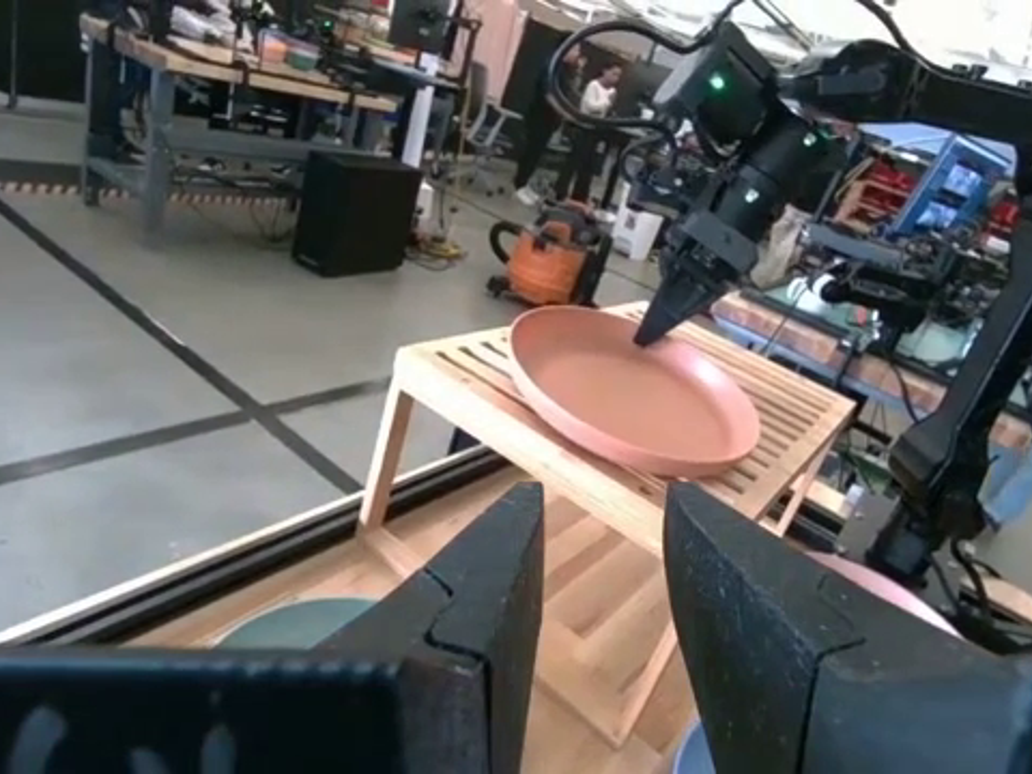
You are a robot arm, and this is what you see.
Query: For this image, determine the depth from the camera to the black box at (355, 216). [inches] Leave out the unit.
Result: 135.0
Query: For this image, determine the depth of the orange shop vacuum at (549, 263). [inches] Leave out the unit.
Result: 143.4
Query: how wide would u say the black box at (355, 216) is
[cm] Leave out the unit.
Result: 56.6
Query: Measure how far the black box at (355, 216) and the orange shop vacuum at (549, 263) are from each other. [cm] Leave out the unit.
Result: 99.8
